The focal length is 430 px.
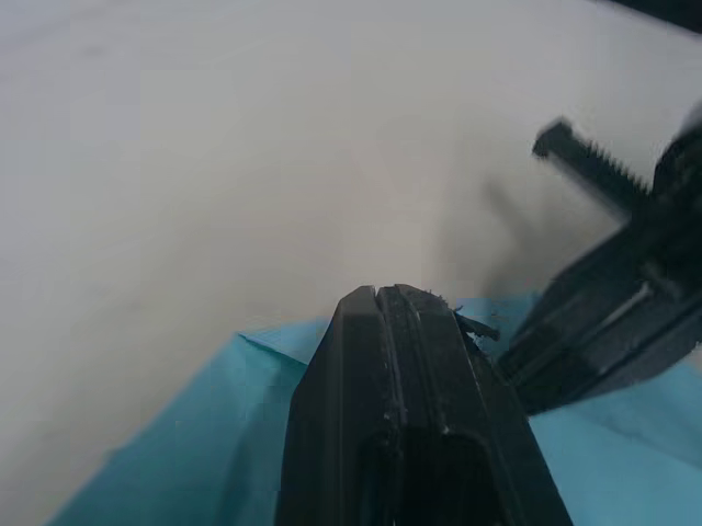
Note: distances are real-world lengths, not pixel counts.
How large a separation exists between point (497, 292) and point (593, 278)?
0.040 m

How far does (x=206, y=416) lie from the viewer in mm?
88

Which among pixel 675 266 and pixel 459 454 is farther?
pixel 675 266

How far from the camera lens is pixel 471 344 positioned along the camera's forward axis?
0.231 ft

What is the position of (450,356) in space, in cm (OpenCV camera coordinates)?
(1.5, 1.4, 6.5)

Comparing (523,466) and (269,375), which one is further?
(269,375)

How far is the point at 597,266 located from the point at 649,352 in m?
0.021

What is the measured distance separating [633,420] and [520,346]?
3.7 cm

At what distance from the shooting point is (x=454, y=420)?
5.7 centimetres

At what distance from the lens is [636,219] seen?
10.5 cm

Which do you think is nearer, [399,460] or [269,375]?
[399,460]

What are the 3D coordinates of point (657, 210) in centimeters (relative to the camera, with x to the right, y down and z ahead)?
(7.5, -1.3, 10.5)

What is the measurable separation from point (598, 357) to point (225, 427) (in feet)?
0.256

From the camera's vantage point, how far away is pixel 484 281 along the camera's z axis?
13.7cm

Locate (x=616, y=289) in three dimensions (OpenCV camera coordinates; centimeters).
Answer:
(5.8, 0.6, 9.3)

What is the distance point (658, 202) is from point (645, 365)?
0.147 ft

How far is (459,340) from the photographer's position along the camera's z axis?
0.226 feet

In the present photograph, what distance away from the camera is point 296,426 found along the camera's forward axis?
6.1cm

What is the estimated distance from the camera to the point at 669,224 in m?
0.100

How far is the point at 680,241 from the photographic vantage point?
0.096 metres
